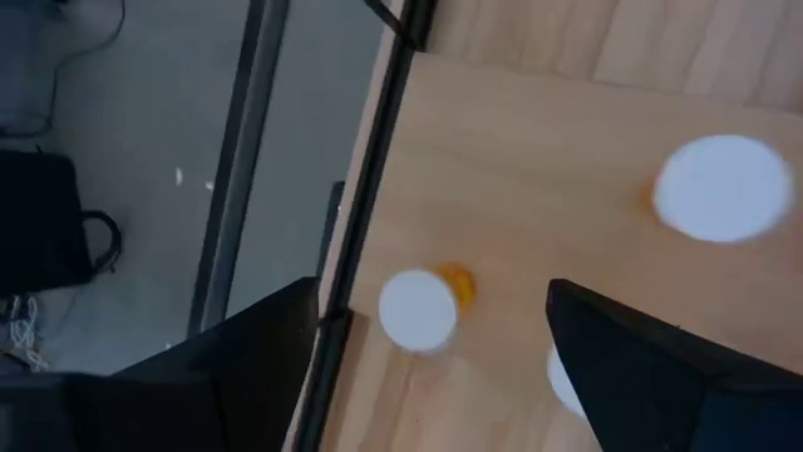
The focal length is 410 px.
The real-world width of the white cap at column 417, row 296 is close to 4.4 cm.
